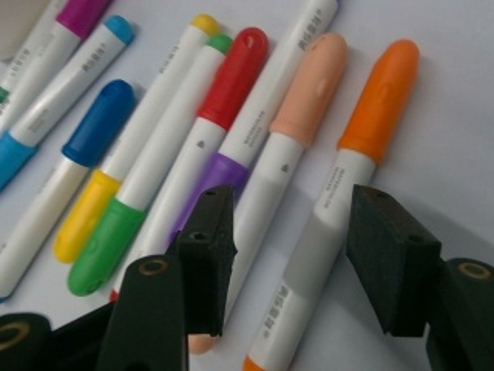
For the orange cap seen at column 388, row 88, the width is 0.6 inches.
The length of the orange cap seen at column 388, row 88 is about 1.8 inches.
The distance of the orange cap seen at column 388, row 88 from the orange marker seen at column 365, row 139 is about 0.8 inches.
